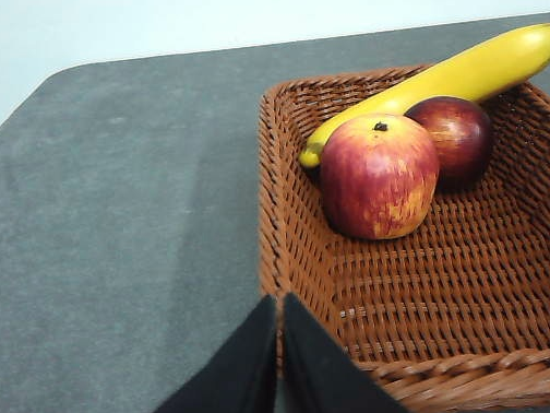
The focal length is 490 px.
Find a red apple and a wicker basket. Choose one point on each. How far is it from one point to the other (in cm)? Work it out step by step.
Red apple: at (379, 167), depth ≈ 26.9 cm
Wicker basket: at (483, 309), depth ≈ 25.7 cm
Difference in the image plane ≈ 9.0 cm
Depth difference = 26.9 − 25.7 = 1.2 cm
Straight-line distance = √(difference in the image plane² + depth difference²) = √(9.0² + 1.2²) = 9.1 cm
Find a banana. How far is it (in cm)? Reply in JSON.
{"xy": [507, 58], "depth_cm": 33.6}
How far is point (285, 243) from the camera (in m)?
0.23
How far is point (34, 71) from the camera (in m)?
0.69
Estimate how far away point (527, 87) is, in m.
0.35
